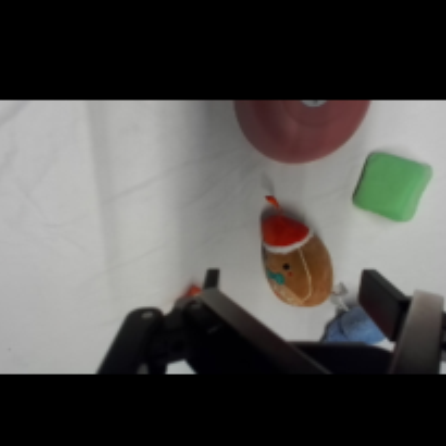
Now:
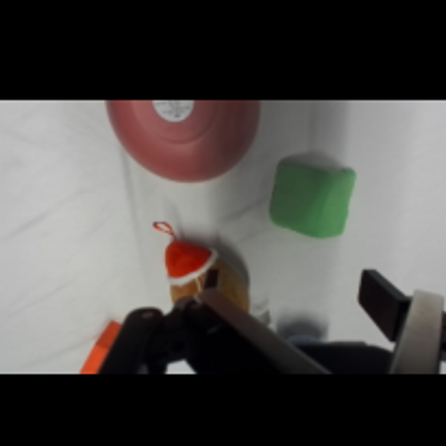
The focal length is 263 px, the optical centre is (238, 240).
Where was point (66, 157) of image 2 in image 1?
[182, 129]
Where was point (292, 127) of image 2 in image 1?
[386, 122]
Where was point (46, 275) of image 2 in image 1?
[142, 238]
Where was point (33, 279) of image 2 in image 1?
[129, 241]
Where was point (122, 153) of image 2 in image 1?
[235, 130]
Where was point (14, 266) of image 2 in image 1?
[112, 227]
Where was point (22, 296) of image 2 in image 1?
[115, 257]
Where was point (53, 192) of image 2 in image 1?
[164, 160]
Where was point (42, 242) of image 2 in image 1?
[144, 207]
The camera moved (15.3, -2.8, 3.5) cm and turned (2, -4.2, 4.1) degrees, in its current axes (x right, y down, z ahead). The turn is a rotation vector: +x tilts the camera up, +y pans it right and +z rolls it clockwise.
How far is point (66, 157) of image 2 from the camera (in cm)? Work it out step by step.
Match in image 1: (182, 129)
Lens distortion: small
Without the rotation = (182, 129) rotated by (-2, 4.2, -4.1) degrees = (195, 145)
Parallax in x = 195 − 66 = 129 px
Pixels from centre = 195 − 238 = -43 px
Depth = (focal length × move right − pixels from centre × move ahead) / parallax = (263 × 15.3 − (-43) × 3.5) / 129 = (4023.9 − (-150.5)) / 129 = 4174.4 / 129 = 32.4 cm
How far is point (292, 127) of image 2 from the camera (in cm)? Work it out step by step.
Match in image 1: (386, 122)
Lens distortion: small
Without the rotation = (386, 122) rotated by (-2, 4.2, -4.1) degrees = (401, 117)
Parallax in x = 401 − 292 = 109 px
Pixels from centre = 401 − 238 = 163 px
Depth = (focal length × move right − pixels from centre × move ahead) / parallax = (263 × 15.3 − 163 × 3.5) / 109 = (4023.9 − 570.5) / 109 = 3453.4 / 109 = 31.7 cm
